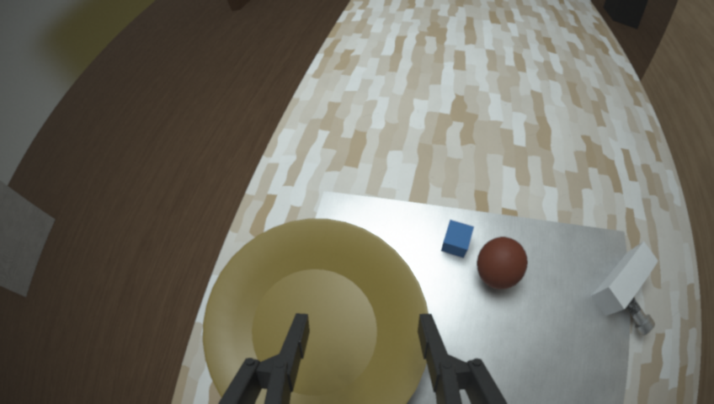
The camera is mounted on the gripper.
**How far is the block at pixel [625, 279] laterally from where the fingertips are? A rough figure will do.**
22 cm to the right.

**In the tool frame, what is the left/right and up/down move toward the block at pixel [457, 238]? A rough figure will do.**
Go 8 cm to the right and 2 cm up.

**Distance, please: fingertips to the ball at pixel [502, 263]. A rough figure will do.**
11 cm from the fingertips.

